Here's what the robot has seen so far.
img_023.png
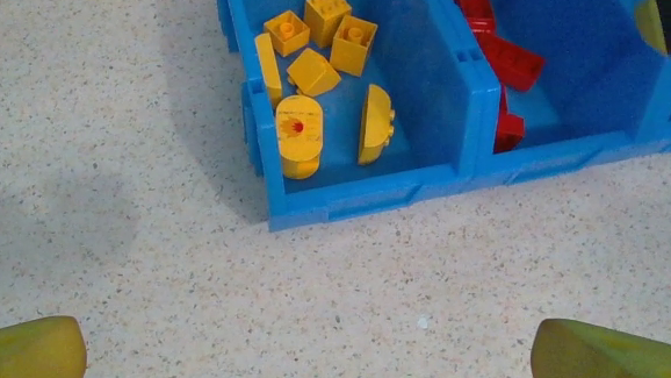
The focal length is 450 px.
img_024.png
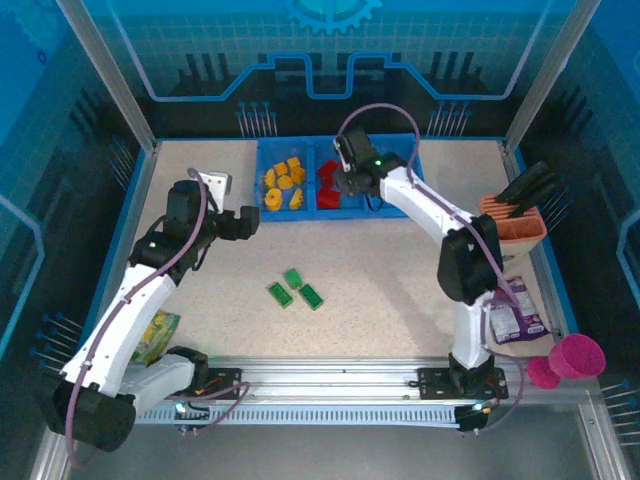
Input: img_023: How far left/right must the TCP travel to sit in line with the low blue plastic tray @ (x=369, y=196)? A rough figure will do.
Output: Right: 4cm
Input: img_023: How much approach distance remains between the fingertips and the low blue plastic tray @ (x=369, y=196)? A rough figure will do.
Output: Around 21cm
